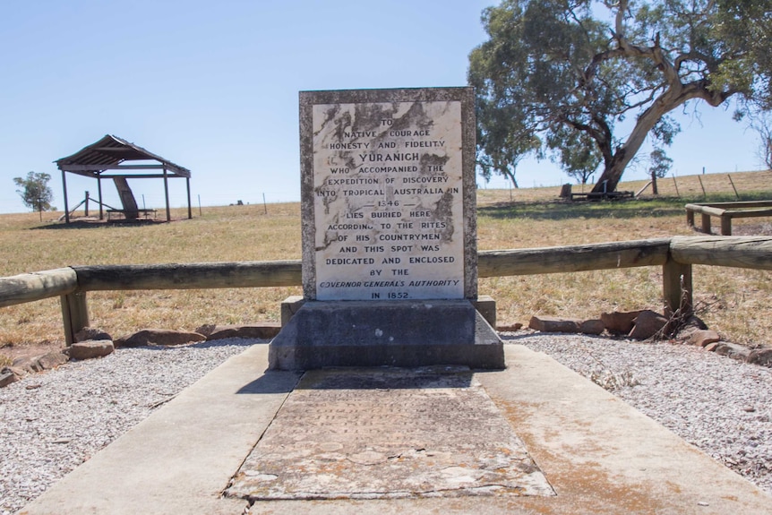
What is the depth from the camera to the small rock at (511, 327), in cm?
665.6
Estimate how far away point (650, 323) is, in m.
6.223
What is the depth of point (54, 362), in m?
5.602
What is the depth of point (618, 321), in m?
6.406
